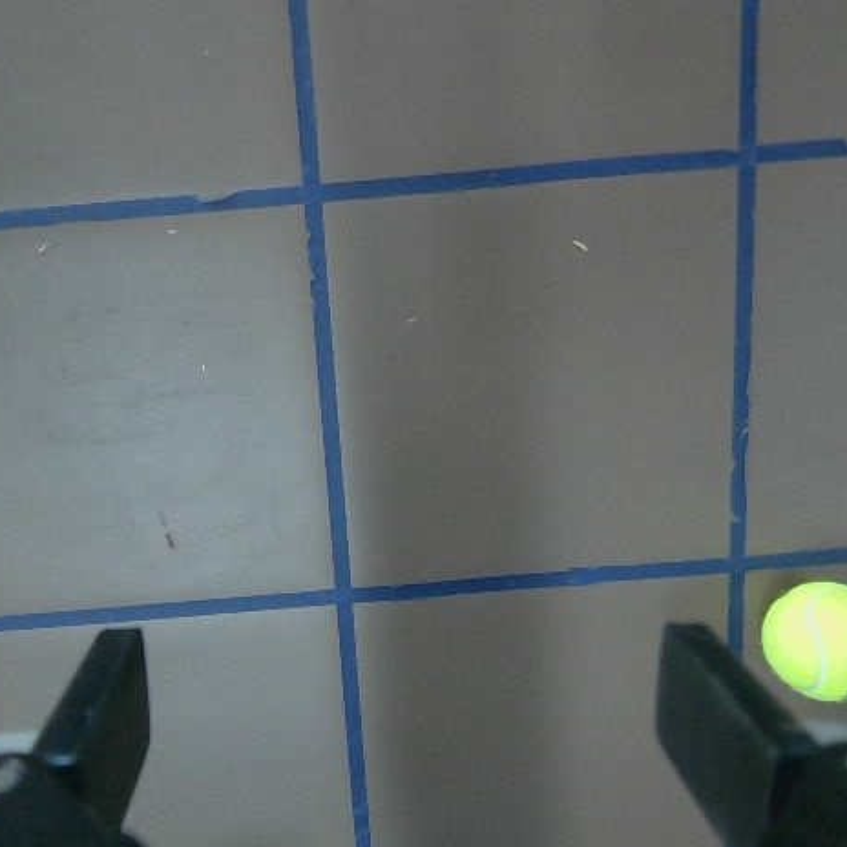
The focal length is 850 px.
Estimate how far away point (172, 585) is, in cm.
51.9
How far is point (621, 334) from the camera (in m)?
0.49
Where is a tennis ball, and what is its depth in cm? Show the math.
Pixel: (829, 637)
Endpoints: (829, 583), (829, 700)
Size in pixels = 700 - 583 = 117 px
True size ~ 6.5 cm
Distance = focal length * true size / size in pixels = 850 * 6.5 / 117 = 47.2 cm
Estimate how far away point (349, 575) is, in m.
0.52
